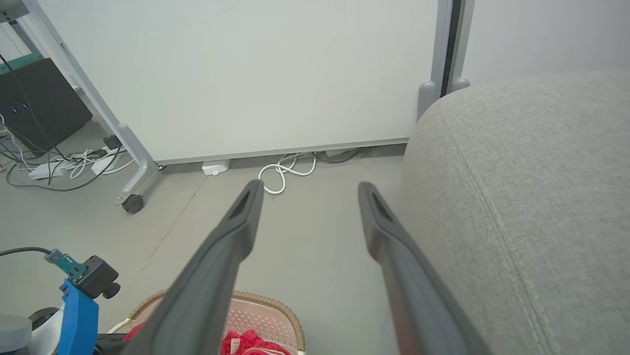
Taking depth into account, what's the distance between the white panel at <246, 74> and the point at <250, 141>? (Unit: centimetres) Tell me briefly. distance from the white panel at <246, 74> to the point at <250, 141> is roughly 21.7 cm
Taking depth into account, what's the distance between the point at <551, 137> and the point at <338, 57>? (Unit: centimetres) Tell me briefly. distance from the point at <551, 137> to the point at <338, 57> is roughly 48.1 cm
Taking depth into account, what's the distance between the point at <373, 81> and the point at <444, 269>? (Unit: centimetres) Tell me briefly. distance from the point at <373, 81> to the point at <444, 269> is roughly 51.7 cm
Taking depth into account, what's the distance between the point at <471, 307> and the point at <436, 77>? (Unit: centimetres) Tell me briefly. distance from the point at <471, 307> to the point at <436, 77> is roughly 57.4 cm
Is the point at <444, 269> more remote from the camera than the point at <436, 77>? Write 1 for yes and 0 for no. 0
Please tell me the depth of the point at <551, 137> as seen from the camera. (Unit: centimetres) Tell me briefly. The camera sees the point at <551, 137> at a depth of 20.1 cm.
The white panel at <246, 74> is how far from the camera? (Unit: centimetres) Tell me briefly. The distance from the camera to the white panel at <246, 74> is 63.4 cm.
